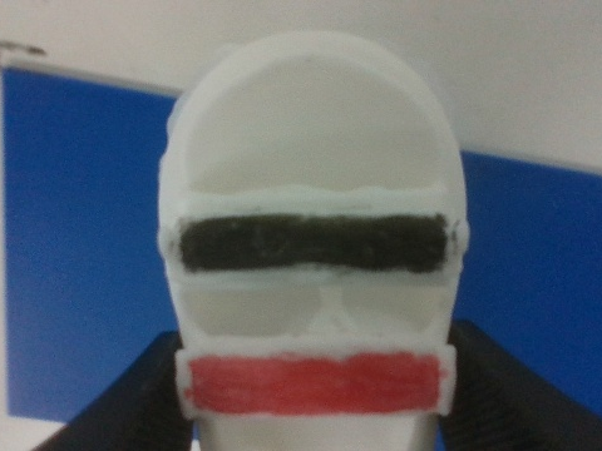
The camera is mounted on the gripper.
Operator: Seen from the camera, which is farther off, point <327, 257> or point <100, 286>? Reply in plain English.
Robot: My answer is point <100, 286>.
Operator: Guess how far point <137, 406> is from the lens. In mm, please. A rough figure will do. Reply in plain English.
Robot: About 87 mm.
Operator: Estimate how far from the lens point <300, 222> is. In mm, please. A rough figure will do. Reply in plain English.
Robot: It's about 91 mm away.
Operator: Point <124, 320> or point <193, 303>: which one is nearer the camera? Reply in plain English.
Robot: point <193, 303>
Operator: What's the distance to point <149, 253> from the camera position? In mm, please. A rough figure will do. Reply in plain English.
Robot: Looks like 159 mm.
